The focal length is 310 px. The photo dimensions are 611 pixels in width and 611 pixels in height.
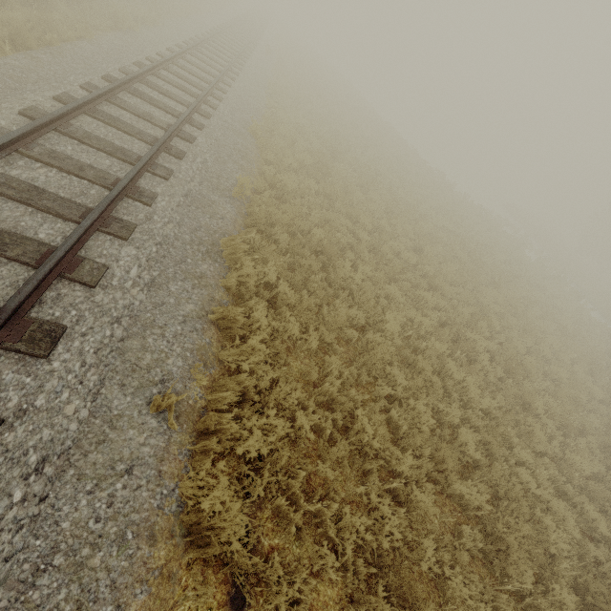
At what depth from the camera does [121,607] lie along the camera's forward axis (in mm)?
2486

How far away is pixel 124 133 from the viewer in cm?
654

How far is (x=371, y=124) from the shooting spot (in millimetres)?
26703

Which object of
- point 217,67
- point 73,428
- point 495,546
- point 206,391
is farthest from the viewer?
point 217,67

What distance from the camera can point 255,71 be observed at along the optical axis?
679 inches

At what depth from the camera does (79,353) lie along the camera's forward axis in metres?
3.37

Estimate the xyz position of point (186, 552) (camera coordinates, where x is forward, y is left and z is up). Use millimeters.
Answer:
(3143, 1223, -2539)

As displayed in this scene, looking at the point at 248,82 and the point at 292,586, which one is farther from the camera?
the point at 248,82

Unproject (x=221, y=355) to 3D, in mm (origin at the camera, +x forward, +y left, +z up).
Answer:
(4738, 1310, -777)

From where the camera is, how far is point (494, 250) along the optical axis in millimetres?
18312

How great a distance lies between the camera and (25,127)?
484 centimetres

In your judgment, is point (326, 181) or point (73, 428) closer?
point (73, 428)

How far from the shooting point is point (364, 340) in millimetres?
6602

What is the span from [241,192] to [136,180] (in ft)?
7.80

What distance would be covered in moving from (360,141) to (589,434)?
59.3ft

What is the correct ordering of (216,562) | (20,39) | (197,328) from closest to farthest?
(216,562) → (197,328) → (20,39)

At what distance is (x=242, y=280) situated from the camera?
220 inches

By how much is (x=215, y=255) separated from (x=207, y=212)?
1296mm

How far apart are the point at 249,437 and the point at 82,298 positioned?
2785 mm

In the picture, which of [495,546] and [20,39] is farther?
[20,39]

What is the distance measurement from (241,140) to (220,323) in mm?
7467

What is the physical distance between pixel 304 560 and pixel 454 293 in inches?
390
